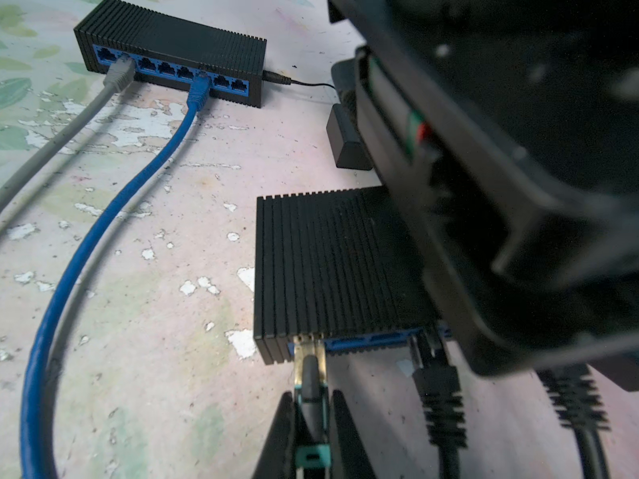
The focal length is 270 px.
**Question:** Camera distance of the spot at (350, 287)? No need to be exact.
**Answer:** approximately 0.09 meters

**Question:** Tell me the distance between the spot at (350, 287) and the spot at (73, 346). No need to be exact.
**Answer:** approximately 0.13 meters

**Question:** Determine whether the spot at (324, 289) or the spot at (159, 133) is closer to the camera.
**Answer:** the spot at (324, 289)

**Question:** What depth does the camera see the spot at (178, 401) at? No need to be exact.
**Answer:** approximately 0.12 meters

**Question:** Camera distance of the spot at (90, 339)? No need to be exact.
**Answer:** approximately 0.12 meters

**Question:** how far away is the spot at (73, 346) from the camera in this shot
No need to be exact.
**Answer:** approximately 0.12 meters

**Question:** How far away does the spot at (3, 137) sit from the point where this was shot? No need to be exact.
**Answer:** approximately 0.17 meters

